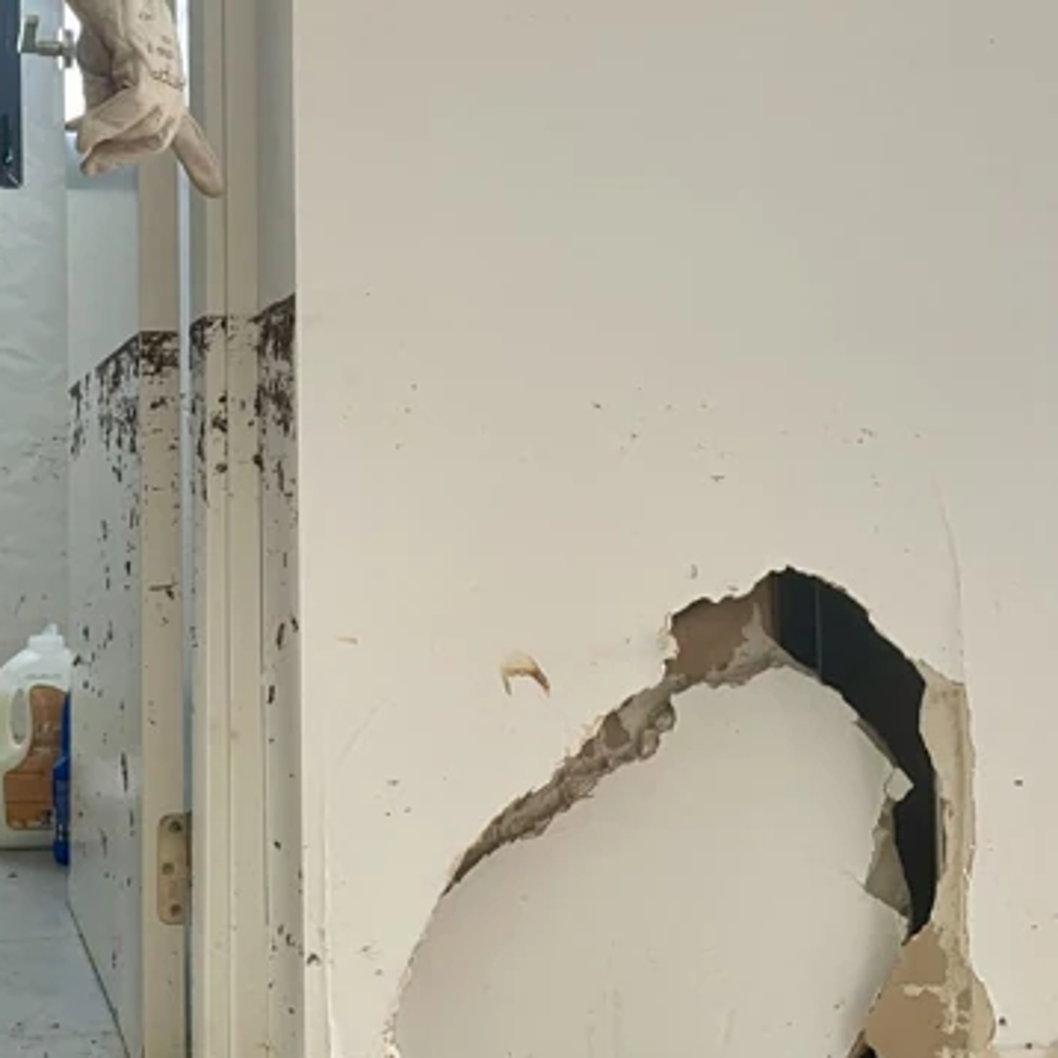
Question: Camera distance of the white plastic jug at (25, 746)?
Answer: 2834 mm

